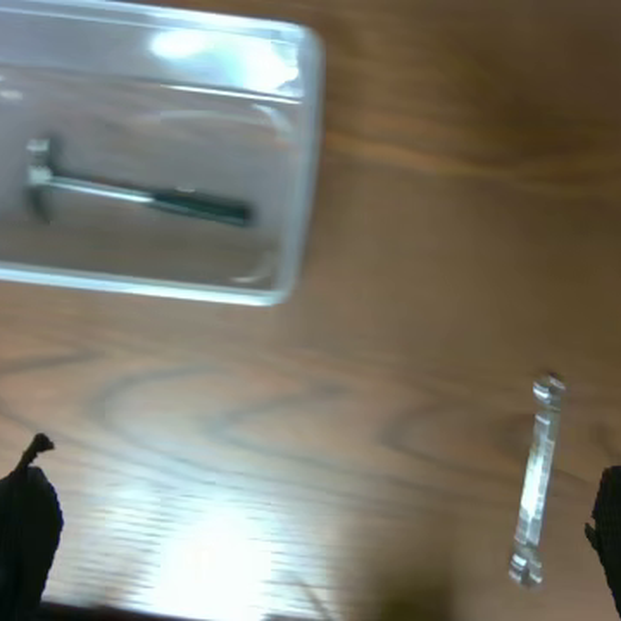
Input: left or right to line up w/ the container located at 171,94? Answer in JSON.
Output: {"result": "left"}
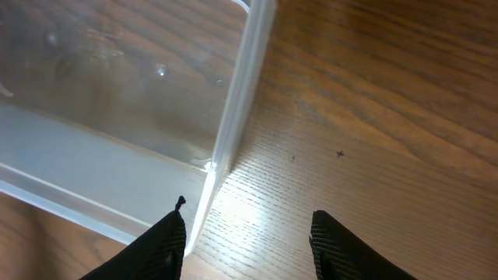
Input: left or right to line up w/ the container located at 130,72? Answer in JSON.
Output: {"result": "left"}
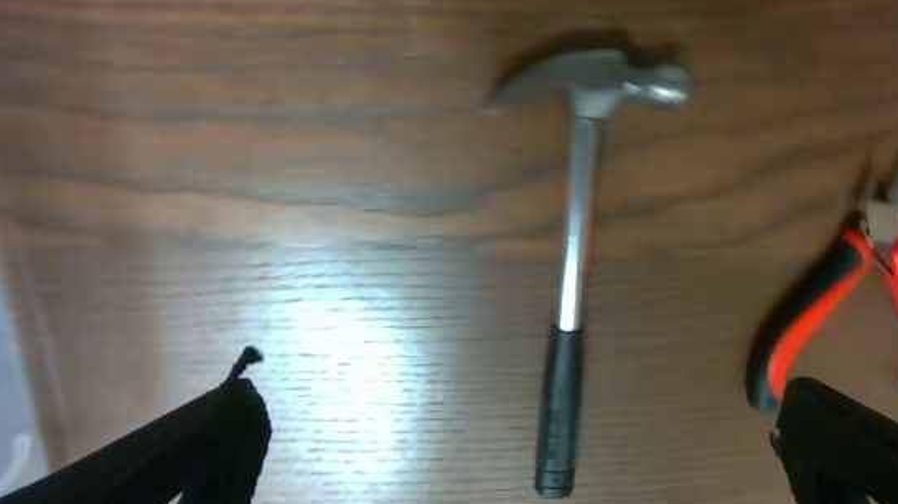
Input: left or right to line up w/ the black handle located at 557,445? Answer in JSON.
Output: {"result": "right"}
